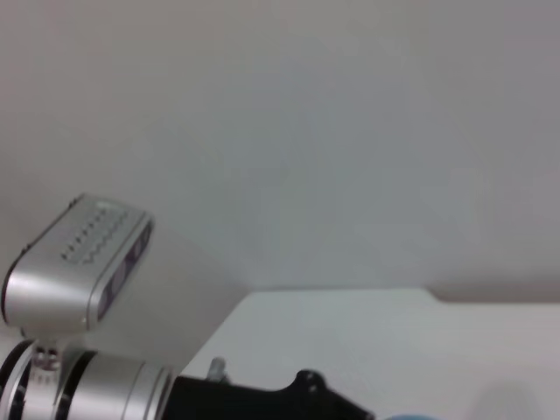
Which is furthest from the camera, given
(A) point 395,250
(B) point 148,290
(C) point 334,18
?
(B) point 148,290

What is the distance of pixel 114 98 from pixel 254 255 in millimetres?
284

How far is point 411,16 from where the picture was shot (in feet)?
1.261

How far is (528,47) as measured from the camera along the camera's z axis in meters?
0.353

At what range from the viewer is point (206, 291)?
94.4cm

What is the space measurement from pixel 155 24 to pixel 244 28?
11.4 cm

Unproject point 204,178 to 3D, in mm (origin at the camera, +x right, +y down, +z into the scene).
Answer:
(-106, -43, 689)

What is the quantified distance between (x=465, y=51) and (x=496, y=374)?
260 mm

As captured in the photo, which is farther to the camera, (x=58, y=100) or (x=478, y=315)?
(x=58, y=100)

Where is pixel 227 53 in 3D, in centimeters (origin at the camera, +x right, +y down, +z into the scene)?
(-5.6, -15.1, 51.0)

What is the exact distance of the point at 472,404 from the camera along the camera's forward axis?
43.2 centimetres

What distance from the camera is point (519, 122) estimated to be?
392mm

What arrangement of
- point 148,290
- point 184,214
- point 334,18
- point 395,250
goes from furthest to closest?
1. point 148,290
2. point 184,214
3. point 395,250
4. point 334,18

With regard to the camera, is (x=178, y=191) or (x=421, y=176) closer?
(x=421, y=176)

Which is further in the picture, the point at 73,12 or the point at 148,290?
the point at 148,290

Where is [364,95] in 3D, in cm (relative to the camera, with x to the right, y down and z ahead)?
(6.7, -9.9, 45.6)

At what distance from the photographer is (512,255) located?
1.597ft

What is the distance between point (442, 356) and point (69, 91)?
56.9 centimetres

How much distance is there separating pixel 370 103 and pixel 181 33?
8.08 inches

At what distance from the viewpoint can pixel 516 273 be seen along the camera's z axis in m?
0.499

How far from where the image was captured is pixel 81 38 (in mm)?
618

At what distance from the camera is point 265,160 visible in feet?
1.949

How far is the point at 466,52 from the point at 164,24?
0.298m
